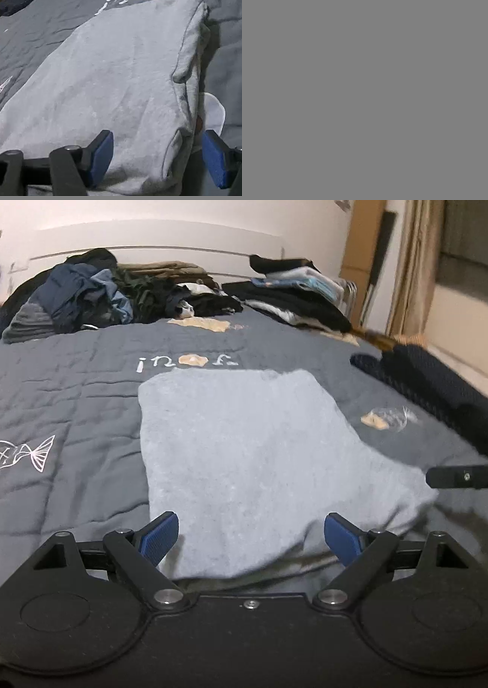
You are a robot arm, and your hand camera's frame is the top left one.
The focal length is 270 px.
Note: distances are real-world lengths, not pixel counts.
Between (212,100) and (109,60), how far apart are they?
0.13 metres

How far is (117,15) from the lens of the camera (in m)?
0.41

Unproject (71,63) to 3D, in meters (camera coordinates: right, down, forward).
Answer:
(-0.065, -0.044, 0.350)

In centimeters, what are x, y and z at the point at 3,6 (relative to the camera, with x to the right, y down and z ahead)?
(-47.2, -34.5, 95.9)

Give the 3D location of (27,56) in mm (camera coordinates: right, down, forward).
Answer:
(-189, -81, 521)

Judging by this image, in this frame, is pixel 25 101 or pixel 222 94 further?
pixel 25 101

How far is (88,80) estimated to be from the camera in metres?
0.30

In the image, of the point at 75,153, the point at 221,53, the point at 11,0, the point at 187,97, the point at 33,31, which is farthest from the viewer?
the point at 11,0

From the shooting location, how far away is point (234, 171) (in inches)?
3.47

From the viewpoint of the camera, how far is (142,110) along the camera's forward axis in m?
0.23

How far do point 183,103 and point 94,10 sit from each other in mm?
417

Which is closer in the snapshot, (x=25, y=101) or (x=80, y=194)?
(x=80, y=194)

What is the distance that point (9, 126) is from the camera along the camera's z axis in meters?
0.30

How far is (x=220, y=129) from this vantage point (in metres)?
0.21

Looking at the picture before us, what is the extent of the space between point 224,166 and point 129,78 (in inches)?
7.45

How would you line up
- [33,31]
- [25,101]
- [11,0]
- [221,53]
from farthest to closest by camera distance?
[11,0] > [33,31] > [25,101] > [221,53]

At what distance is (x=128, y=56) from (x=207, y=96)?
106 millimetres

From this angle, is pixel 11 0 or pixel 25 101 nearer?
pixel 25 101

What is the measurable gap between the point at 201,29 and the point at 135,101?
120mm

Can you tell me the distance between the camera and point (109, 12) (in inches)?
16.93

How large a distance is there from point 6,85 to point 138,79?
296mm

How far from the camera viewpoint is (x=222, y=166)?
0.304ft

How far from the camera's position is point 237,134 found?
201 mm
